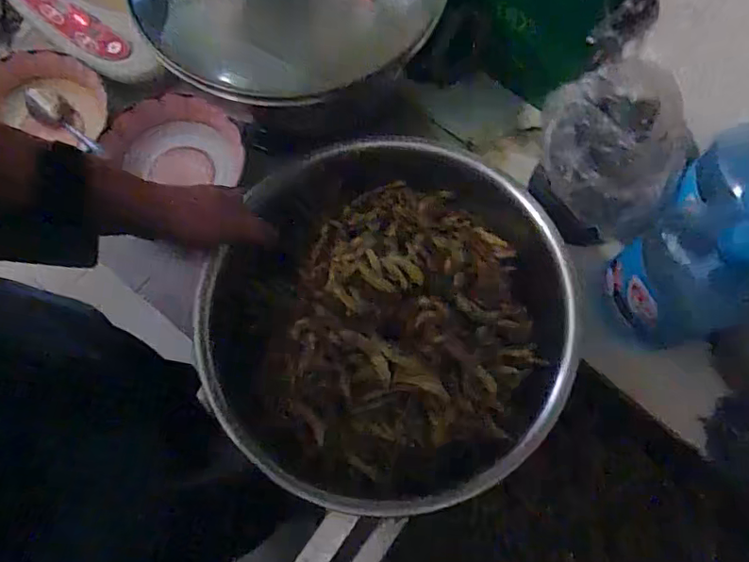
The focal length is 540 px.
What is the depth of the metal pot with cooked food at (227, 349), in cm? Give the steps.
Edge pixels: (192, 325), (581, 325)
Actual size ≈ 36.7 cm
Size in pixels = 581 − 192 = 389 px
Distance from the camera = focal length × actual size ÷ size in pixels = 540 × 36.7 ÷ 389 = 50.9 cm
